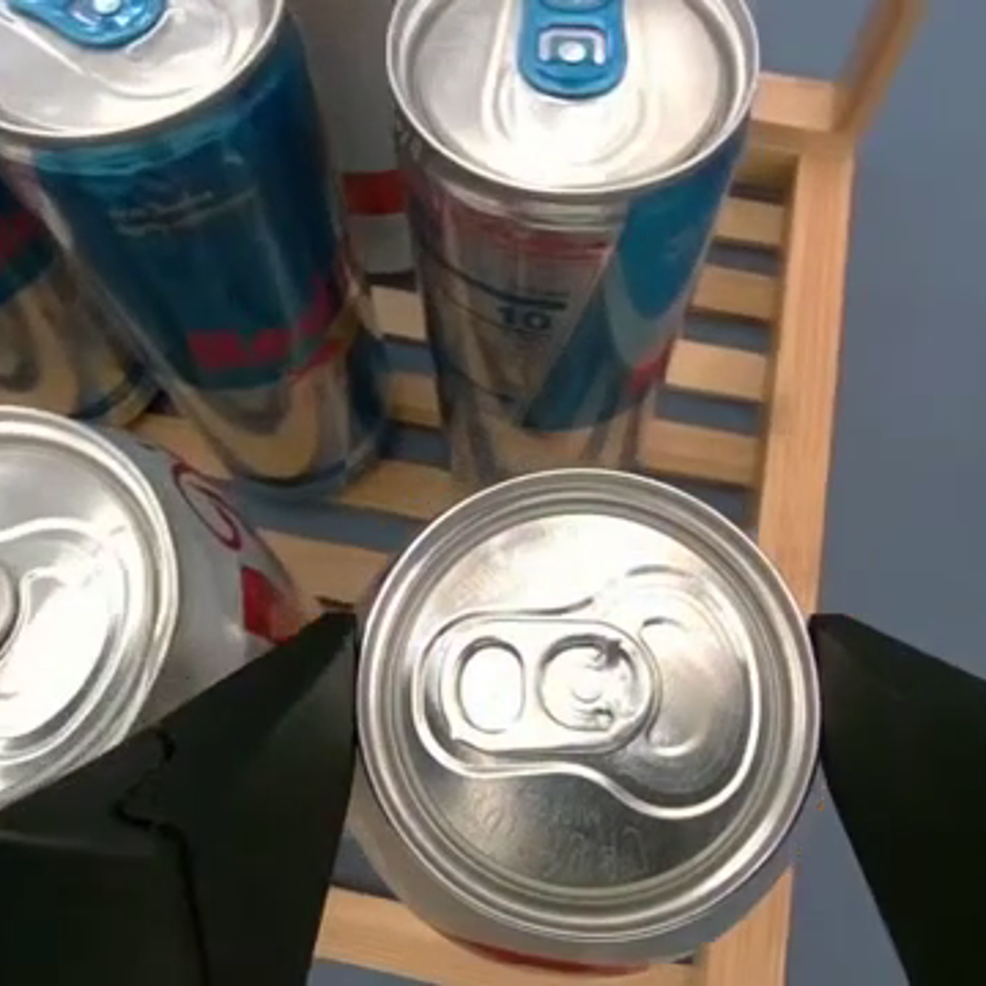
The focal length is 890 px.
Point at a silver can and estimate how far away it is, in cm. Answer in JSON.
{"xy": [12, 584], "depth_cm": 11.5}
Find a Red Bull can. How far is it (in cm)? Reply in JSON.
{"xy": [571, 99], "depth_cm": 13.1}
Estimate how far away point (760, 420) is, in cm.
26.8
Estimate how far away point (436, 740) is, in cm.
11.1
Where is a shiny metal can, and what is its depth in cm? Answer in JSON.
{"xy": [132, 105], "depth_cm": 12.6}
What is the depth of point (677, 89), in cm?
13.2
